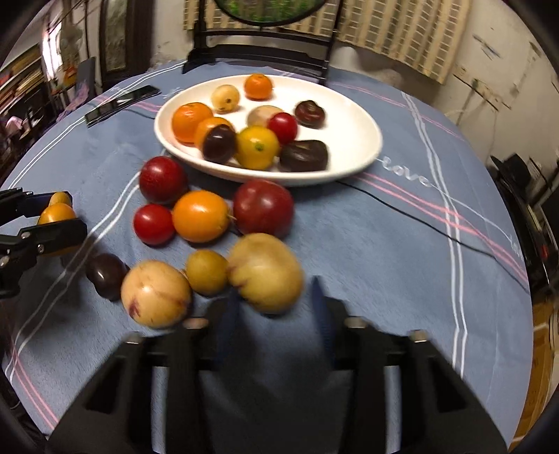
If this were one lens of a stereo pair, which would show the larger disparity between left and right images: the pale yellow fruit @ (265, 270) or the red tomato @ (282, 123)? the pale yellow fruit
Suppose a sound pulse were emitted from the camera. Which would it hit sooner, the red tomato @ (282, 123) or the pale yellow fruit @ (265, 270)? the pale yellow fruit
